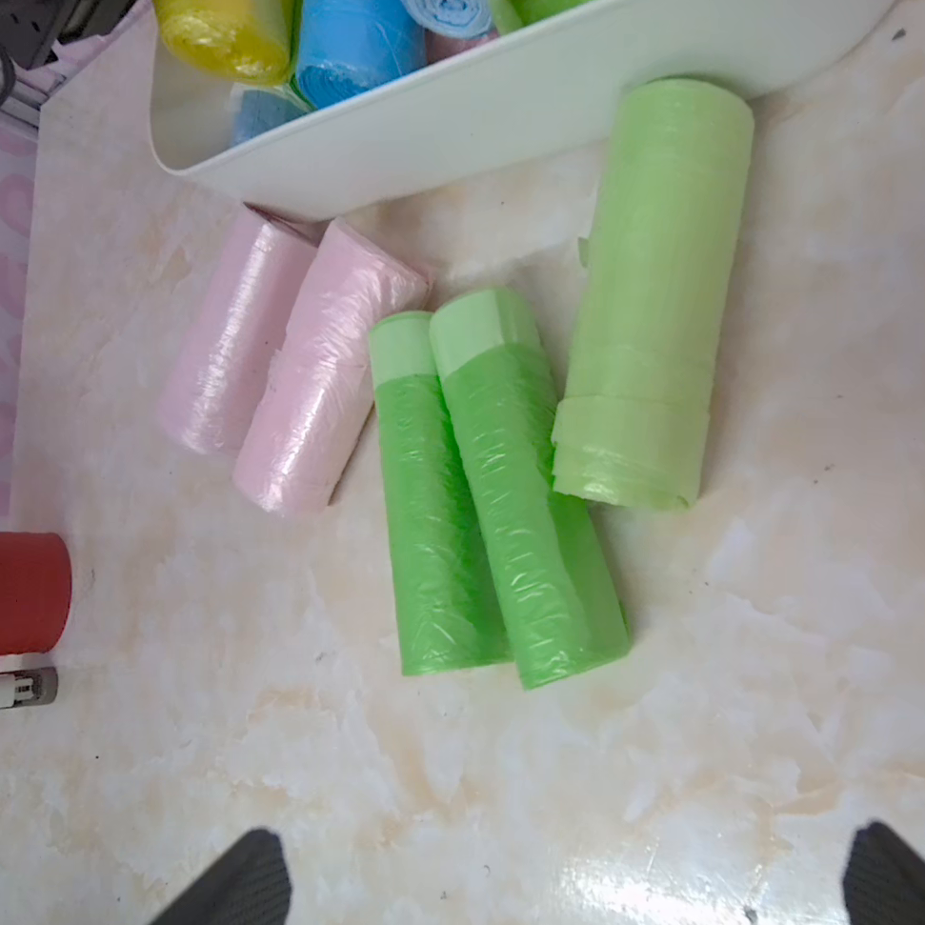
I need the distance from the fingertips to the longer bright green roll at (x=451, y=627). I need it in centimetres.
The longer bright green roll at (x=451, y=627) is 16.8 centimetres away.

